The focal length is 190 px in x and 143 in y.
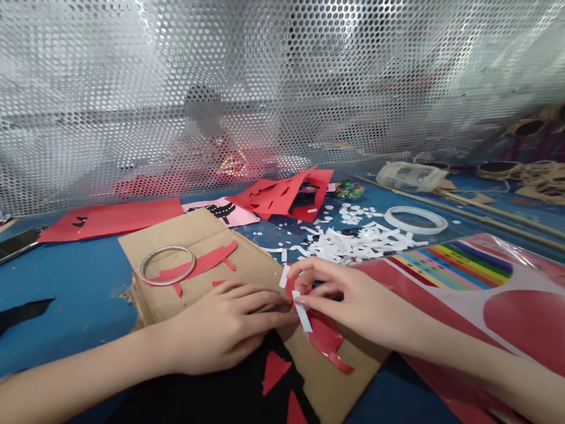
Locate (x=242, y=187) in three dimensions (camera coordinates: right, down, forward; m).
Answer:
(-0.116, -0.096, 0.531)

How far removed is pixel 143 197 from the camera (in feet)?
1.424

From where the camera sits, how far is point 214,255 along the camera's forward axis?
0.287 metres

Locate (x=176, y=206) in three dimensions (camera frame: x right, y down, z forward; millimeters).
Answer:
(-263, -17, 419)

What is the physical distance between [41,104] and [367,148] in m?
1.044

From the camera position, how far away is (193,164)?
0.518 m

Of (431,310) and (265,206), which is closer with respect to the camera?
(431,310)

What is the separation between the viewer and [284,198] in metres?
0.375

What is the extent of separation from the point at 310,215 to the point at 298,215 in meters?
0.024

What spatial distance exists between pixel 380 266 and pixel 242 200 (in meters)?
0.303

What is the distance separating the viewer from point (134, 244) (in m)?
0.271

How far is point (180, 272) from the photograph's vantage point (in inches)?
9.85

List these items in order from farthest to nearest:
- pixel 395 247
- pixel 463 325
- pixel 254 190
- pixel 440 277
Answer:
pixel 254 190
pixel 395 247
pixel 440 277
pixel 463 325

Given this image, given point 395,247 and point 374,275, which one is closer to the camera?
point 374,275

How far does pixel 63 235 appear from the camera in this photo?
27.8 centimetres

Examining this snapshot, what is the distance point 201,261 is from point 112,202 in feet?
1.247

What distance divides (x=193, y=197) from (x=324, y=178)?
32.8 centimetres

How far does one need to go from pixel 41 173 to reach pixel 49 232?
0.272 m

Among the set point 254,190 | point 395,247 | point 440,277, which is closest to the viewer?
point 440,277

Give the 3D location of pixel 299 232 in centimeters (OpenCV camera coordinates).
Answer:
(2.8, 5.1, 37.8)

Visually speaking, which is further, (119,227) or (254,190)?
(254,190)

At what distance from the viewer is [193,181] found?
50.6 centimetres

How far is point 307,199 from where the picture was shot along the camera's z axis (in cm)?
49.5
